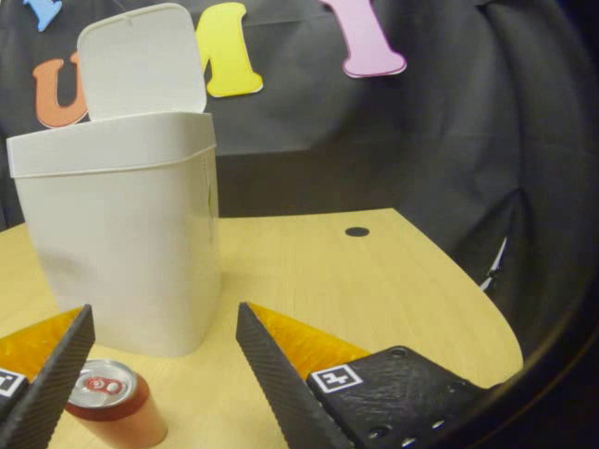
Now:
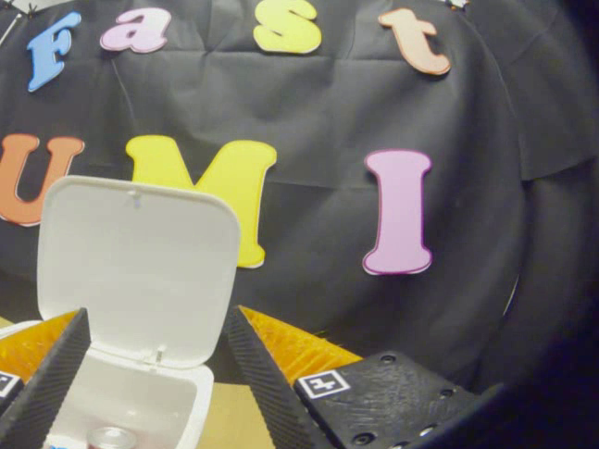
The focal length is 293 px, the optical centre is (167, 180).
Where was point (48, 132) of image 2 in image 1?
[67, 51]
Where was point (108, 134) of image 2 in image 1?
hidden
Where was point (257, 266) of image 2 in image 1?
[259, 89]
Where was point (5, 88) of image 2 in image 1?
[18, 37]
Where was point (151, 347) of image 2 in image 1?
[172, 104]
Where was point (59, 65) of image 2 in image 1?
[57, 4]
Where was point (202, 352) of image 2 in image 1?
[204, 94]
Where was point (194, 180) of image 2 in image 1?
hidden
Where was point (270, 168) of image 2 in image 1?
[244, 17]
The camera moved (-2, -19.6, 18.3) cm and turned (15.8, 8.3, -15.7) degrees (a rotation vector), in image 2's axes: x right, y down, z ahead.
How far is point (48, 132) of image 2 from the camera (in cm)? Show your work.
Match in image 1: (67, 51)
Lens distortion: too large to triangulate
Estimated depth: about 79.9 cm
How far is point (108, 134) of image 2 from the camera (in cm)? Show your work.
Match in image 1: hidden, so can't triangulate
Estimated depth: about 73.8 cm
